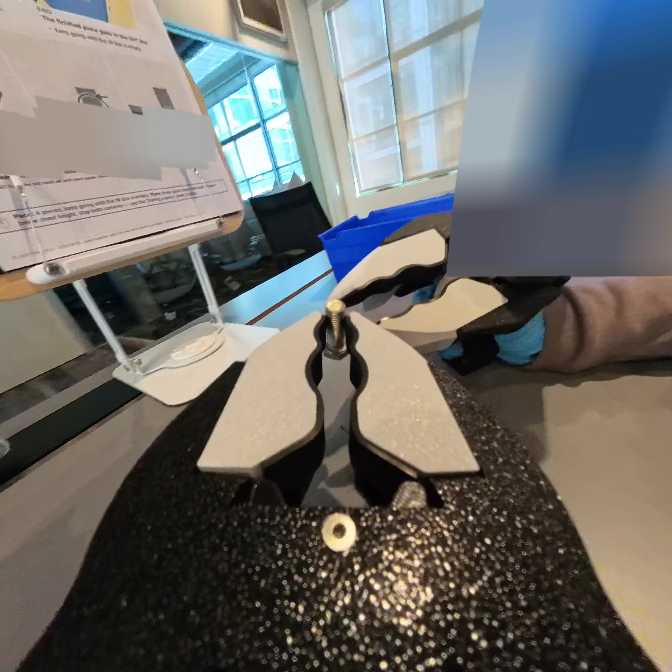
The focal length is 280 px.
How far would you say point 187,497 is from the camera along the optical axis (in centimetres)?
5.8

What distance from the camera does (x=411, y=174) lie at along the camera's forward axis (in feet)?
12.710

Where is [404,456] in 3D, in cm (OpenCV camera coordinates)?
(1.6, 2.8, 6.6)

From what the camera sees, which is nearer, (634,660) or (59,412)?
(634,660)

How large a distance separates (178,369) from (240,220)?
24.1 centimetres

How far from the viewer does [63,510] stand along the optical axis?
21.2 cm

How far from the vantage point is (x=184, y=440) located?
0.069m

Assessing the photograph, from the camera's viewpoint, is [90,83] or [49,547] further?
[90,83]

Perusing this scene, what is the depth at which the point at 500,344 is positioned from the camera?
21.0 centimetres

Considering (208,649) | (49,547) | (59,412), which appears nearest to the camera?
(208,649)

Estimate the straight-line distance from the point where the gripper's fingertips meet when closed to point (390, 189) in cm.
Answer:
446.9

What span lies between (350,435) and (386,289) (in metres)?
0.120

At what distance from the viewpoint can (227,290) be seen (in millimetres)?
3684

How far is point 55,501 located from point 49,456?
0.275ft

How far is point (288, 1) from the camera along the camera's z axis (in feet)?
10.397

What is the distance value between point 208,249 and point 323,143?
217.1 centimetres

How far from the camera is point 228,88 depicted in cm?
432.2

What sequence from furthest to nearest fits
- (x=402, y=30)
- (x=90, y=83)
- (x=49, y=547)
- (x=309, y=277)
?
(x=402, y=30)
(x=309, y=277)
(x=90, y=83)
(x=49, y=547)

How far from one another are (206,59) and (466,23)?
118.72 inches

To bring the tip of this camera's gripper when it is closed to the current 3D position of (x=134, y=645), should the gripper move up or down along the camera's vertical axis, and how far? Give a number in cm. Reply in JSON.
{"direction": "down", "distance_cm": 5.1}

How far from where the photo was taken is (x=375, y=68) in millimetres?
3490

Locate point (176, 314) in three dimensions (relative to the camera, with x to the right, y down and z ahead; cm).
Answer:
(-173.1, -22.9, 305.4)

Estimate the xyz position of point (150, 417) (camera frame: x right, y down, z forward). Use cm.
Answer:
(-19.5, 8.5, 29.6)

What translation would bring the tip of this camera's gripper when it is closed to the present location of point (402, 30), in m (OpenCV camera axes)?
(0.755, -3.454, 3.050)

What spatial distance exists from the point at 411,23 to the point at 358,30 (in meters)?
0.656

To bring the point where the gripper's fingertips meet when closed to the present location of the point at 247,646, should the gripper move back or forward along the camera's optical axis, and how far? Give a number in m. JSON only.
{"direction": "back", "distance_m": 0.106}

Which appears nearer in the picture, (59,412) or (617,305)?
(617,305)
